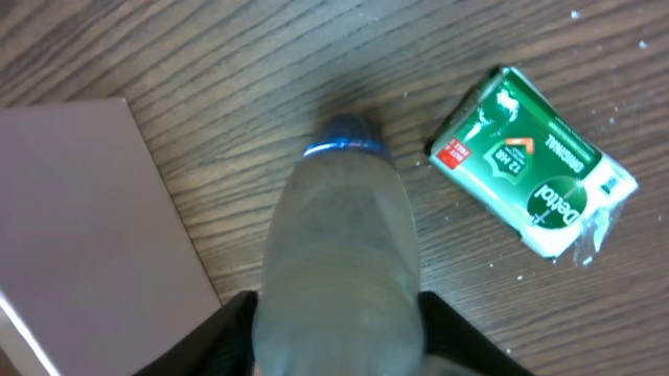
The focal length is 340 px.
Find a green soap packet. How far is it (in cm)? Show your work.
Position in the image: (505, 146)
Edge pixels: (460, 104), (609, 230)
Apparent span = √((609 - 460)² + (230 - 104)²) = 195 px
Actual span ≈ 9.7 cm
Depth = focal length × actual span / apparent span = 340 × 9.7 / 195 = 16.9 cm
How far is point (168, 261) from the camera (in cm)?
18.5
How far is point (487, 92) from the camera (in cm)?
15.2
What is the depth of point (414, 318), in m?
0.079
